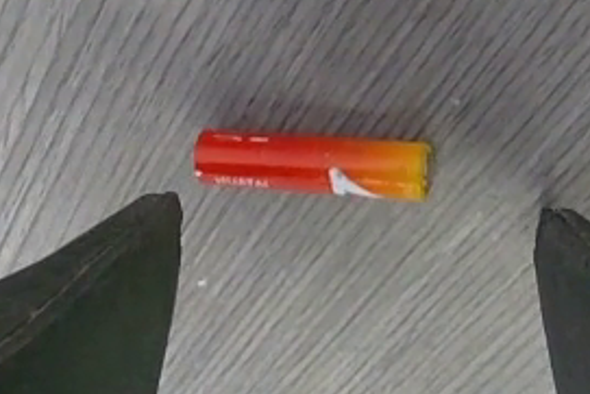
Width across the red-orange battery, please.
1.0 cm
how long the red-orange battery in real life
4.3 cm
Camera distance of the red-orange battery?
15.6 cm
